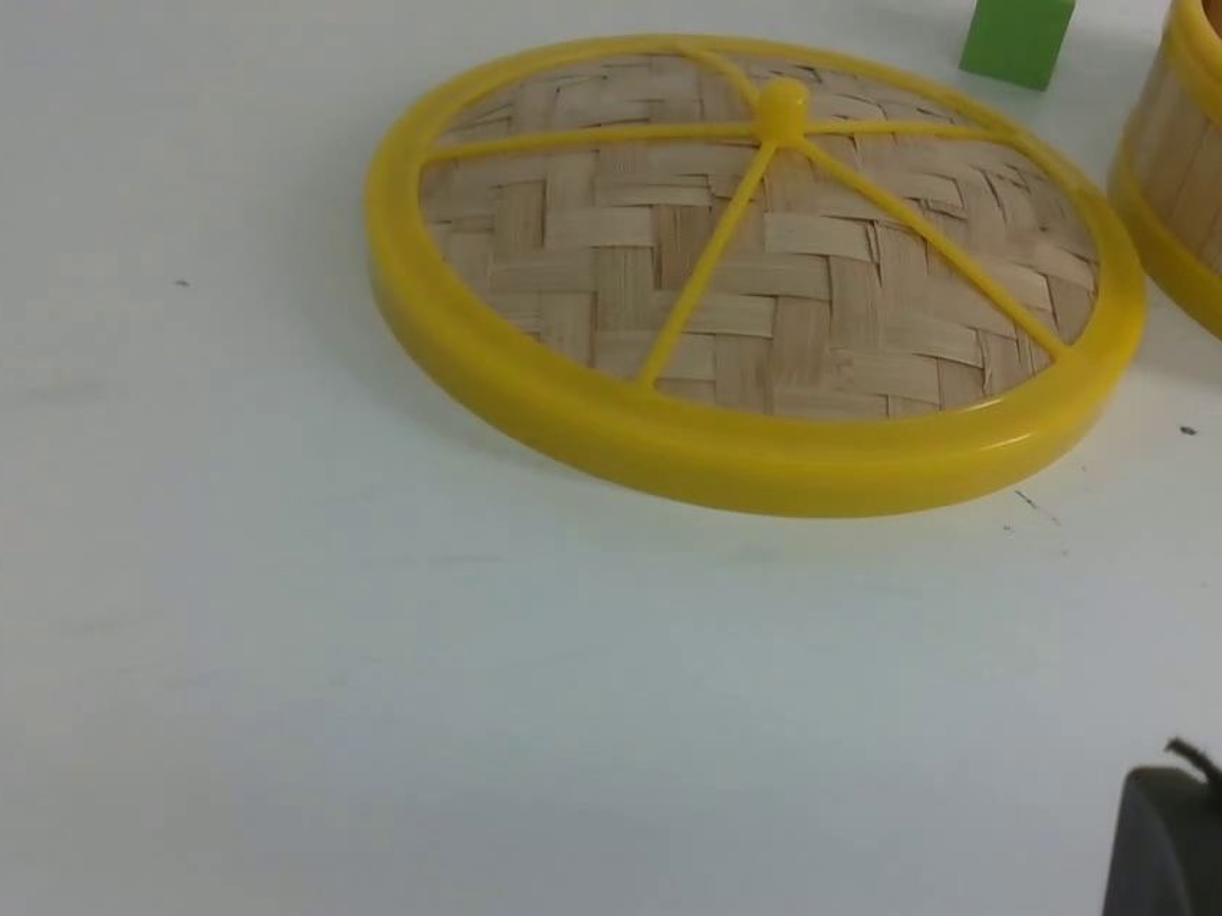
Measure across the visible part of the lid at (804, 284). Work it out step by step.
Physical span ≈ 21.3 cm
Edges: (369, 212), (1132, 339)
Span in the image = √((1132 - 369)² + (339 - 212)²) = 773 px
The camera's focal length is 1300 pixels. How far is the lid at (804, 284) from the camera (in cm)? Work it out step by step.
Depth = focal length · physical span / span in the image = 1300 · 21.3 / 773 = 35.8 cm
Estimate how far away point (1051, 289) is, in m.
0.363
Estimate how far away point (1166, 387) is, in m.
0.394
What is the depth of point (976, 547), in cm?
32.7
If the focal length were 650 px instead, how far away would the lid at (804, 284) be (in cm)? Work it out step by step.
Depth = focal length · physical span / span in the image = 650 · 21.3 / 773 = 17.9 cm
